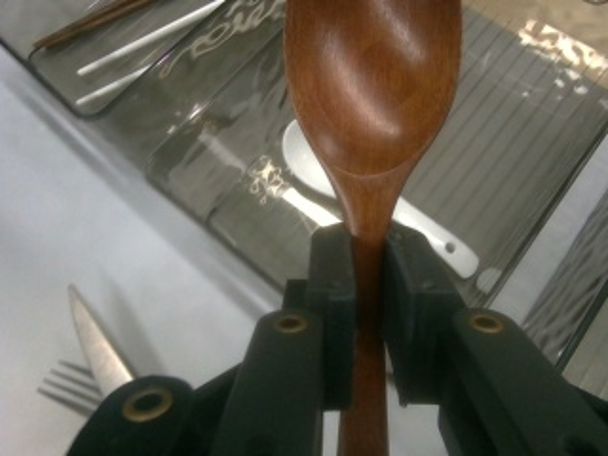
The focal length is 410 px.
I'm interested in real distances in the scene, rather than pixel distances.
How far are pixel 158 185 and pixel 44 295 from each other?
0.309ft

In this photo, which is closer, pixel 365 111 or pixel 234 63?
pixel 365 111

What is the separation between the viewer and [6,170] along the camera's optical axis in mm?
287

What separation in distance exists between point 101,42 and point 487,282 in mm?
310

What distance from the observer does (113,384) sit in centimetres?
22.0

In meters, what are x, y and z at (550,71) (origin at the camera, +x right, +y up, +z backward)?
(0.165, 0.105, -0.266)

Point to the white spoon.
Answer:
(420,228)

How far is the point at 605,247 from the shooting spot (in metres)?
0.180

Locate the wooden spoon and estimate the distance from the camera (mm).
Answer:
(369, 103), 78 mm

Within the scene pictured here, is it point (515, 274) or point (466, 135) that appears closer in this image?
point (515, 274)

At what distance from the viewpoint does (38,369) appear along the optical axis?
24.4cm

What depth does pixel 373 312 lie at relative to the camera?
0.087 metres

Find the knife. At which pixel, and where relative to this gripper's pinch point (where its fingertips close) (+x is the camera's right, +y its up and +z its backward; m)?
(97, 348), offset (-0.125, -0.057, -0.113)

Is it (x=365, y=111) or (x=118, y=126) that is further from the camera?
(x=118, y=126)

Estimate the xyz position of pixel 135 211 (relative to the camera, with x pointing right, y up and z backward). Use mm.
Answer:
(-106, 10, -268)

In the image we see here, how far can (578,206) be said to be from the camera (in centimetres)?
23.8

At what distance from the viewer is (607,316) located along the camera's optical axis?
21.7 centimetres

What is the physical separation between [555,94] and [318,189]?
170mm

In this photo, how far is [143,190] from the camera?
0.272 meters

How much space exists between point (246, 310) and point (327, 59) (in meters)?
0.186
